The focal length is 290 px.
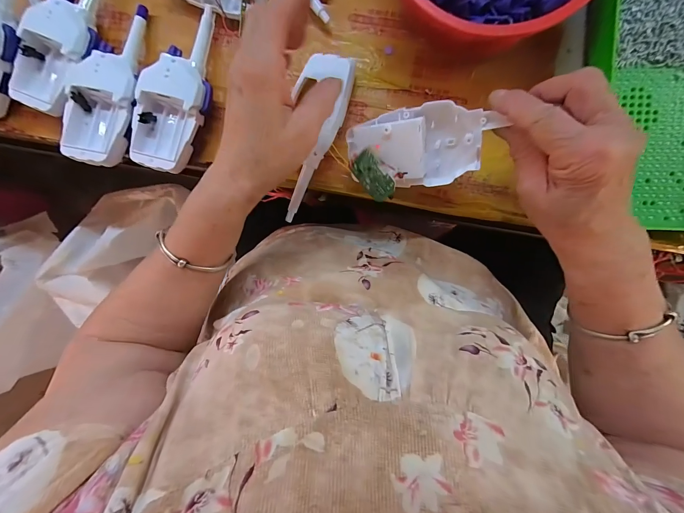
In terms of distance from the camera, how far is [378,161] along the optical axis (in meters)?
0.237

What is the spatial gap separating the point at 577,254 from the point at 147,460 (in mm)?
299

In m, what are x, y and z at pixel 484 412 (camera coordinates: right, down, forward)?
(0.079, 0.086, 0.161)

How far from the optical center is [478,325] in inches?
8.56

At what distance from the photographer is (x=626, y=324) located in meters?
0.220

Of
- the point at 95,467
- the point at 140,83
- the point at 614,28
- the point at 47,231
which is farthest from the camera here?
the point at 47,231

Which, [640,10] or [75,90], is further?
[75,90]

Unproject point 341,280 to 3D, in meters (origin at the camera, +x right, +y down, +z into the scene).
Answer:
(0.000, 0.022, 0.270)

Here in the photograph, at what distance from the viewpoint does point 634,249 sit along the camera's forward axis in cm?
20.6

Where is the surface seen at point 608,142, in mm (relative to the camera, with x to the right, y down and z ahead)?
(154, -66, 169)

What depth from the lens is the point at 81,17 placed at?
0.954 ft

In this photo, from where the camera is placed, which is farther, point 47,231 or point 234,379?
point 47,231

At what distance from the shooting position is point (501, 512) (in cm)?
13.5

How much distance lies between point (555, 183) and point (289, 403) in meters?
0.222

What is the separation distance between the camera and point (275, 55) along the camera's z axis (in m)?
0.187

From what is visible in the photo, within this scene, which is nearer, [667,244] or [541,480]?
[541,480]

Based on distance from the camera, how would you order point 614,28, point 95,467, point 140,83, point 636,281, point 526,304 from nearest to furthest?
point 95,467 < point 636,281 < point 614,28 < point 140,83 < point 526,304

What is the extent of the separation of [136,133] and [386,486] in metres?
0.359

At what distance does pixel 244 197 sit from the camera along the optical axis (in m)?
0.216

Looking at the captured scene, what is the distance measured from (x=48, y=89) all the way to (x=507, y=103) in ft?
1.440

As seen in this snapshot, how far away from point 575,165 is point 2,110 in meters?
0.534

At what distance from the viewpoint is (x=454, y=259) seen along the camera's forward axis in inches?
12.11

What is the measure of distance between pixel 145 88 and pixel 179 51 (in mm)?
53
